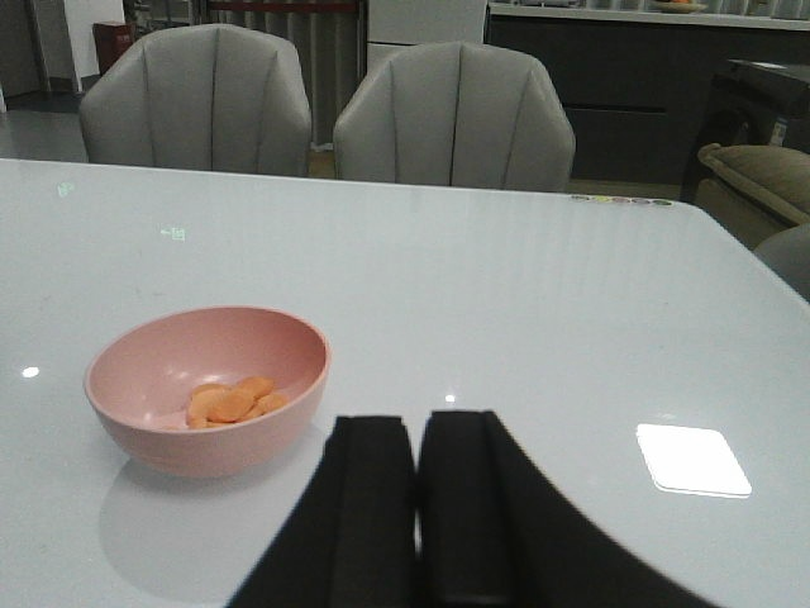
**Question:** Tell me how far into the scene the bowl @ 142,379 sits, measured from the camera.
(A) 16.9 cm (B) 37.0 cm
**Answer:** (B) 37.0 cm

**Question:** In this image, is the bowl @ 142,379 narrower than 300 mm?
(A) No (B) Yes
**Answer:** (B) Yes

